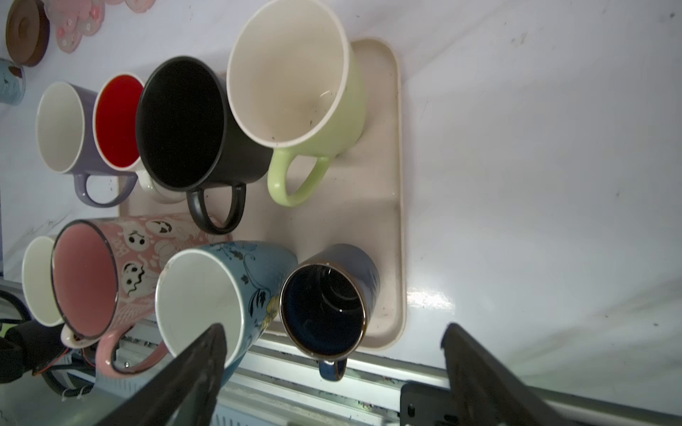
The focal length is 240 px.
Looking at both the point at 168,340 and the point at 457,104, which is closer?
the point at 168,340

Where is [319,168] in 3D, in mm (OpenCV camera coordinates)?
(-10, -25, 194)

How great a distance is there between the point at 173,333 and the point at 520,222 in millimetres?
286

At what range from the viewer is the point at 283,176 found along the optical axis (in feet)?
0.52

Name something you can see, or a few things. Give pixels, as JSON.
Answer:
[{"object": "navy cup", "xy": [325, 306]}]

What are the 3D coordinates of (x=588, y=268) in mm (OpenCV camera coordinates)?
(192, 47, 179)

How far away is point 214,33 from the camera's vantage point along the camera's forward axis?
11.37 inches

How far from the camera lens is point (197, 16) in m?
0.30

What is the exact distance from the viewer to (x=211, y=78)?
16.5 cm

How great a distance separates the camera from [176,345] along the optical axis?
0.602ft

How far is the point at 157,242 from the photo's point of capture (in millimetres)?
204

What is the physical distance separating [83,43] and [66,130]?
0.21 metres

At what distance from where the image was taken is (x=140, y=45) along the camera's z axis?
0.33m

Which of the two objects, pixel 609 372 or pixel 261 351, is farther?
pixel 261 351

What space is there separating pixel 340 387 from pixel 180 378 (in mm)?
229

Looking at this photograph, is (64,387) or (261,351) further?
(64,387)

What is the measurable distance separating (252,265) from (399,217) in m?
0.13

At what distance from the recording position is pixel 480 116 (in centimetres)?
19.9
